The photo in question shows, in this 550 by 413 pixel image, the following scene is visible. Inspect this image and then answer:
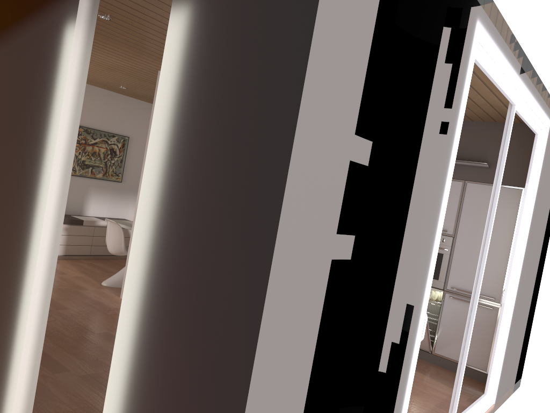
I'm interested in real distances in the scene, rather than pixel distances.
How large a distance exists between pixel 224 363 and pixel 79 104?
154cm

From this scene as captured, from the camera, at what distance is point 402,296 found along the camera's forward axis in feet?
7.42

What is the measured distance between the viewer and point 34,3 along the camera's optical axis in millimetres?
2574

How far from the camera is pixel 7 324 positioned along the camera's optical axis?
2.46 metres

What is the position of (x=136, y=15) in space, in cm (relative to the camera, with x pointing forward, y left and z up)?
(364, 106, 145)

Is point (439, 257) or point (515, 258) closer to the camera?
point (515, 258)

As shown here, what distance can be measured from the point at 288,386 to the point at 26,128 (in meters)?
1.92

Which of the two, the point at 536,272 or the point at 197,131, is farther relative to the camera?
the point at 536,272

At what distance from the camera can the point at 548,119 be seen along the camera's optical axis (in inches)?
165

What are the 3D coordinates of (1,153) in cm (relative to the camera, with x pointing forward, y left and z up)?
(268, 154, 30)

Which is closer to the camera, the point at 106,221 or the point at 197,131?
the point at 197,131

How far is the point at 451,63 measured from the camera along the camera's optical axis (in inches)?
89.5

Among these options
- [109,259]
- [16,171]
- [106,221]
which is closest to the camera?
[16,171]

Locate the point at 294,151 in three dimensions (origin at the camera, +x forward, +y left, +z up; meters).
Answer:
(1.43, -0.06, 0.16)

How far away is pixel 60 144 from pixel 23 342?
3.23 feet

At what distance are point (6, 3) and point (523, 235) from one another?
4.36 m

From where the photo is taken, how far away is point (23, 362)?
2.35m

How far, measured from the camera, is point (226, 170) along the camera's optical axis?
158 cm

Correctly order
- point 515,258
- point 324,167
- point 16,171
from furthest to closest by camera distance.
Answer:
1. point 515,258
2. point 16,171
3. point 324,167

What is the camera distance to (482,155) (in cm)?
511

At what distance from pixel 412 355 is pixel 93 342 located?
2.85m

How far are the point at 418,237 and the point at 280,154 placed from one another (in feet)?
3.70

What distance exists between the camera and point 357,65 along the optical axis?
1626 millimetres
